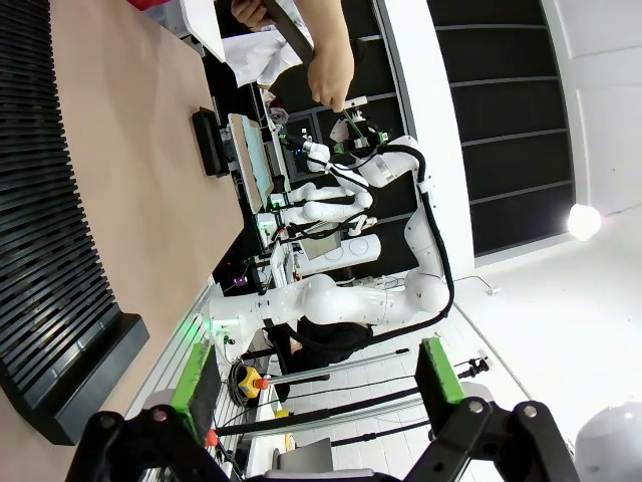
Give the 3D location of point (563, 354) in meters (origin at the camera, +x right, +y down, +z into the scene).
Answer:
(2.557, 1.142, 3.117)

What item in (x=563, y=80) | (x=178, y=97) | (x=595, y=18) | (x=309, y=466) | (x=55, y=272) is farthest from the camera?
(x=563, y=80)

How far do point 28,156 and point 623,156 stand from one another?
592.8cm

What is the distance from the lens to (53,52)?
29.9 cm

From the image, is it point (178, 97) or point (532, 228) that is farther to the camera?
point (532, 228)

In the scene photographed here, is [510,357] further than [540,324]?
No

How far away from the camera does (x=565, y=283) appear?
13.890ft

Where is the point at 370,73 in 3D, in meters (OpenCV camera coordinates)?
(0.692, -2.383, 4.614)

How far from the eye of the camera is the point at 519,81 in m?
4.60

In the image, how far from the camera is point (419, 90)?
14.539ft

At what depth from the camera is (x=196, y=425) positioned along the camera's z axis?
0.11 m

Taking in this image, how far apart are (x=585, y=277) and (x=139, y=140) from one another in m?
5.48

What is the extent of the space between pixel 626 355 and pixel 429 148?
359.8 centimetres

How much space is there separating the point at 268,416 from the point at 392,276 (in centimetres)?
458.1

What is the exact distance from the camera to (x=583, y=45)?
375.4 cm

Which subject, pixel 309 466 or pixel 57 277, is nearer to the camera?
pixel 57 277

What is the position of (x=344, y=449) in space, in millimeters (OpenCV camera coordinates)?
(218, 1835, 2944)

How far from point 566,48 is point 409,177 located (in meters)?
3.44

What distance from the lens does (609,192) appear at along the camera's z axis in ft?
14.20

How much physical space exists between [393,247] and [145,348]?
5.20m

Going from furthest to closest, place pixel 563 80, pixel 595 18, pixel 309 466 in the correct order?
pixel 563 80, pixel 595 18, pixel 309 466

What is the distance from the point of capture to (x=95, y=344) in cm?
28.3

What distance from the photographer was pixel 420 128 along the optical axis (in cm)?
458.7
